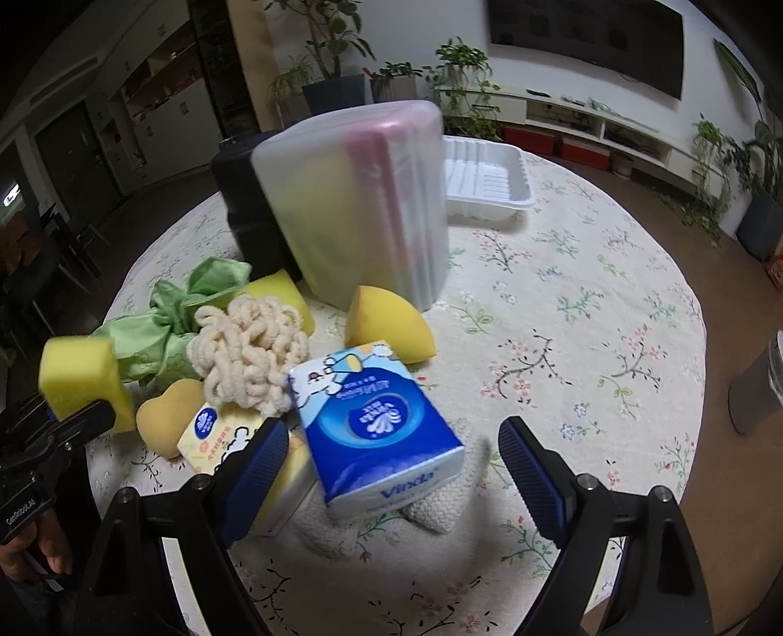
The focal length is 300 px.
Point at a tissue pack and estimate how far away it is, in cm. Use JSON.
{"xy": [381, 447], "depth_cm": 9.4}
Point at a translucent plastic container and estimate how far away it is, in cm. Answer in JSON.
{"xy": [352, 182], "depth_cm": 12.7}
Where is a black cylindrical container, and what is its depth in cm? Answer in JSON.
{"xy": [257, 233], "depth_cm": 19.7}
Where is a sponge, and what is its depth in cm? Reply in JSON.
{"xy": [278, 283], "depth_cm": 19.3}
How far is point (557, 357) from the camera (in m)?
0.165
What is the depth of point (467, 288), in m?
0.205
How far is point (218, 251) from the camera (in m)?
0.283
